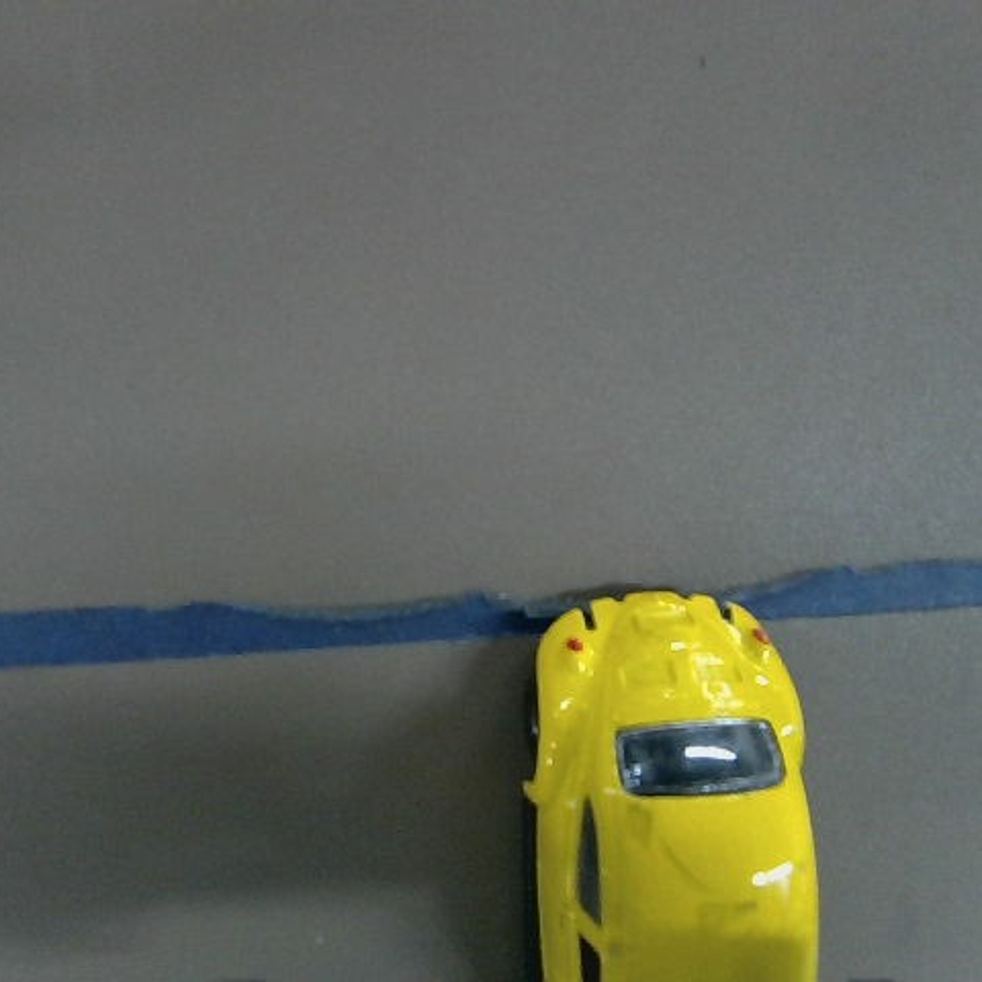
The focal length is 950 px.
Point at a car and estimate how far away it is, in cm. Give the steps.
Position in the image: (670, 847)
Endpoints: (524, 786), (802, 786)
Size in the image = 802 − 524 = 278 px
Physical size ≈ 4.5 cm
Depth = focal length × physical size / size in the image = 950 × 4.5 / 278 = 15.4 cm
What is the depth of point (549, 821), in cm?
15.8
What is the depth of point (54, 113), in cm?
15.5
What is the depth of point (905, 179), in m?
0.176
